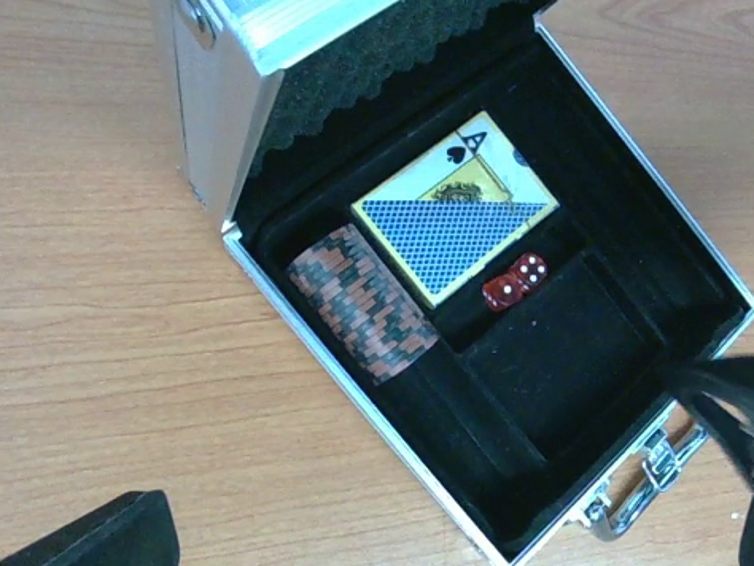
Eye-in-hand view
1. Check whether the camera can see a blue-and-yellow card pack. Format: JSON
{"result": true}
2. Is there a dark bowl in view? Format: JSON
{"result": false}
